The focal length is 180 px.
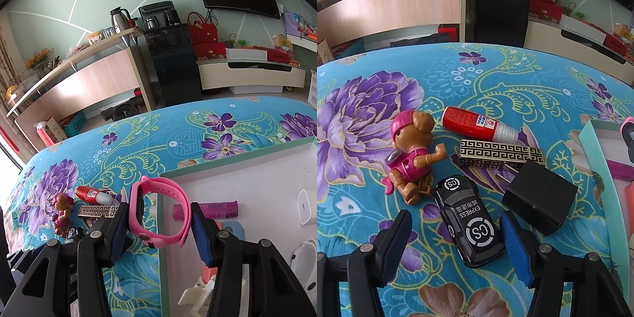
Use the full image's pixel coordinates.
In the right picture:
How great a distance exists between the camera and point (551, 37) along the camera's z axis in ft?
3.148

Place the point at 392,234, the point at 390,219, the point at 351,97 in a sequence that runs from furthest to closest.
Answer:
the point at 351,97 → the point at 390,219 → the point at 392,234

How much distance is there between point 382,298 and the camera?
0.282 feet

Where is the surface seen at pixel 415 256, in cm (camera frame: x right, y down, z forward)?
(-4.2, 7.2, 11.0)

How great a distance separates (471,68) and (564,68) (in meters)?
0.189

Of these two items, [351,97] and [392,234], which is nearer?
[392,234]

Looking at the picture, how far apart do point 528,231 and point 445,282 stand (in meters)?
0.070

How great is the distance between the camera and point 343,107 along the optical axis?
0.616 ft

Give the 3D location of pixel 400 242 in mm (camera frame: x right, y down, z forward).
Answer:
(-39, 45, 80)

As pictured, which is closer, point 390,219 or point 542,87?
point 390,219

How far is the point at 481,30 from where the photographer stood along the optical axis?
93.3 centimetres

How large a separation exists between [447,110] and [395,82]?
4.58 inches

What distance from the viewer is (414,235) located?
11.8 centimetres

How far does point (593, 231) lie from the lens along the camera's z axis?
0.433ft

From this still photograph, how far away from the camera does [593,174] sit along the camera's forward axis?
164 millimetres

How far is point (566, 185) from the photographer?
129 millimetres

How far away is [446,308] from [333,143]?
0.201 metres
